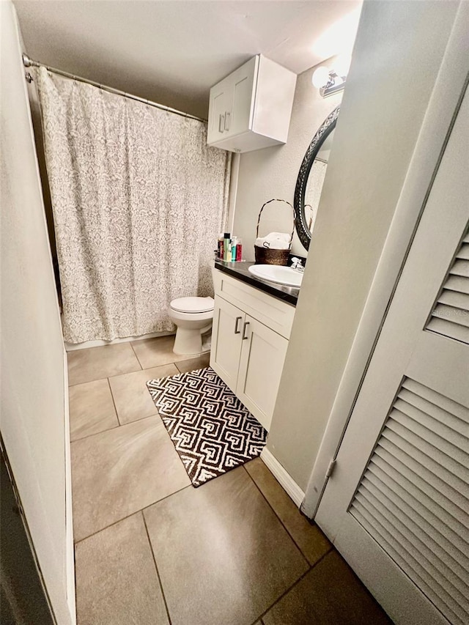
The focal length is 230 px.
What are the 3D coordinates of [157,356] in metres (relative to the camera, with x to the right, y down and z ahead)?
(-0.67, 0.38, 2.02)

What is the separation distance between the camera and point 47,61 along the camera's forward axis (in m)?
1.56

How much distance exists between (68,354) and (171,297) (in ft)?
3.14

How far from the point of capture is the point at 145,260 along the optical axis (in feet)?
6.53

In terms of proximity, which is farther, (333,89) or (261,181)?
(261,181)

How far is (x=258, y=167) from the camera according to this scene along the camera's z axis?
1900 millimetres

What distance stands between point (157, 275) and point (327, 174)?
165 centimetres

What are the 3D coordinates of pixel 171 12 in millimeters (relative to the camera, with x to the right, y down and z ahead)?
(-292, -1384, 1078)

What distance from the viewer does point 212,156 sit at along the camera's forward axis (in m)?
2.01

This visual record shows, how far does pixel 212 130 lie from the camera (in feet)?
5.71

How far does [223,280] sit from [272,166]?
989mm

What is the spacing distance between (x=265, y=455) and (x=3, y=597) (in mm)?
1105

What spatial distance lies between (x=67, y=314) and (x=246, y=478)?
1.73 meters

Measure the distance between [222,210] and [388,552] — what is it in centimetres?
232

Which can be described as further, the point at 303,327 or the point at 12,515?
the point at 303,327

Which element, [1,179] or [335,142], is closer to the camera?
[1,179]

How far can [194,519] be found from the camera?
959mm

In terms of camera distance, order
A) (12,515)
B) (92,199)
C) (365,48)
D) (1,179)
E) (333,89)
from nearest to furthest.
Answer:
(12,515) → (1,179) → (365,48) → (333,89) → (92,199)

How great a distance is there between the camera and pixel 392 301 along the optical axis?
65 centimetres

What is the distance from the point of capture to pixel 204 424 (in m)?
1.39

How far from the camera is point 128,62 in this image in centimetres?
149

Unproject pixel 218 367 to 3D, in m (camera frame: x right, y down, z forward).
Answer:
(-0.12, 0.41, 1.73)

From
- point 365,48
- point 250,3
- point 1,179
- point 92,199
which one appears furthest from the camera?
point 92,199
